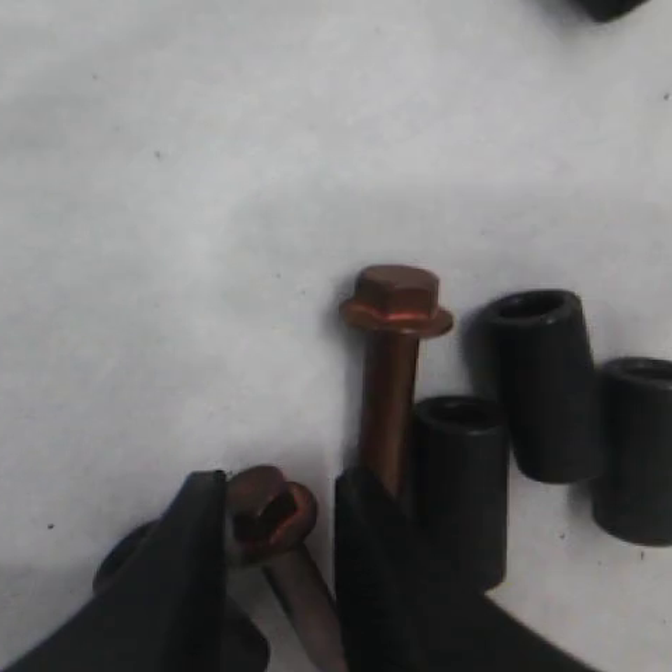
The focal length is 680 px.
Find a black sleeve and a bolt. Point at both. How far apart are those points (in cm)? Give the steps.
Black sleeve: at (462, 485), depth ≈ 12.6 cm
Bolt: at (272, 507), depth ≈ 12.1 cm
Difference across the image ≈ 3.5 cm
Depth difference = 12.6 - 12.1 = 0.5 cm
Straight-line distance = √(difference across the image² + depth difference²) = √(3.5² + 0.5²) = 3.5 cm
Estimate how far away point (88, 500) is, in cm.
13.2
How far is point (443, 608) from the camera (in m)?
0.074
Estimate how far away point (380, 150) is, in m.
0.125
